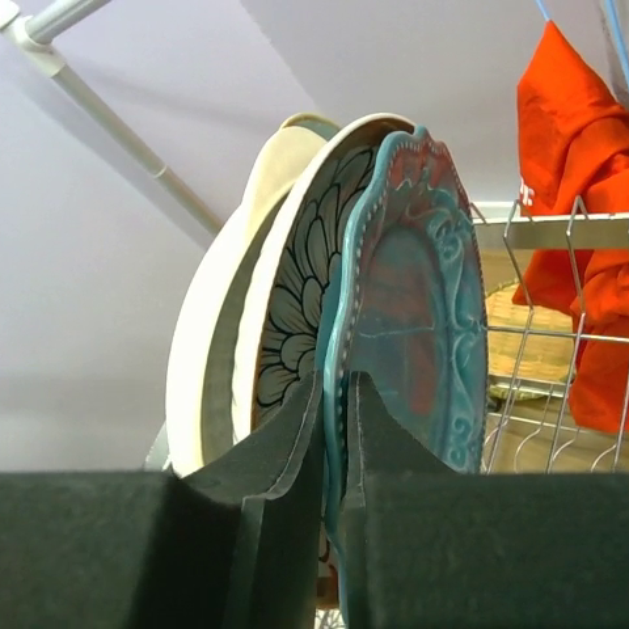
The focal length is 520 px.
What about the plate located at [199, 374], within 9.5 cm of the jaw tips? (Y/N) Y
